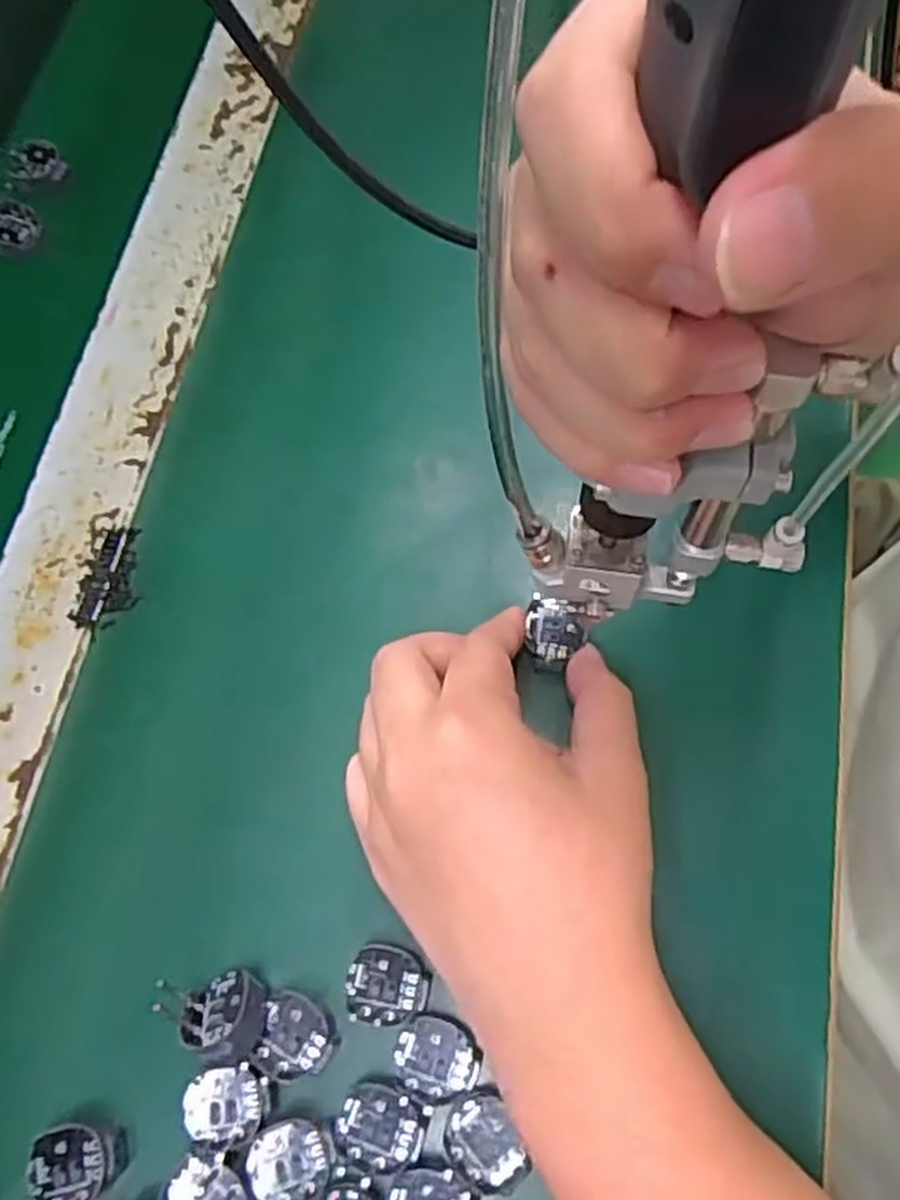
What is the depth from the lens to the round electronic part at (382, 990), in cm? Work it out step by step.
Opposite edges: (344, 986), (431, 985)
Real span across the line of sight: about 2.9 cm
Apparent span = sqrt((431 - 344)^2 + (986 - 985)^2) = 87 px
Focal length: about 860 px
Depth = focal length * real span / apparent span = 860 * 2.9 / 87 = 28.7 cm
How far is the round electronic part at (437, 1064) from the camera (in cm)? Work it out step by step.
Opposite edges: (433, 1013), (433, 1104)
Real span across the line of sight: about 3.0 cm
Apparent span = 1104 - 1013 = 91 px
Depth = focal length * real span / apparent span = 860 * 3.0 / 91 = 28.4 cm
